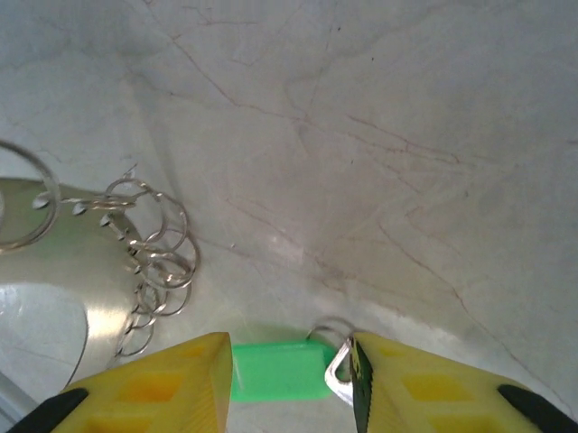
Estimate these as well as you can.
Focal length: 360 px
1. Any idea how far point [573, 244] is from point [487, 53] in mm?
About 50 mm
2. What is the range offset of point [228, 272] behind point [158, 385] in mm?
About 56 mm
3. At what distance from the camera does point [487, 53] appear in mm?
About 83 mm
4. Which one is deeper in the image, point [573, 244] or point [174, 53]?
Point [174, 53]
5. Estimate how far from the lens point [553, 365] is. I need it in mm.
About 93 mm
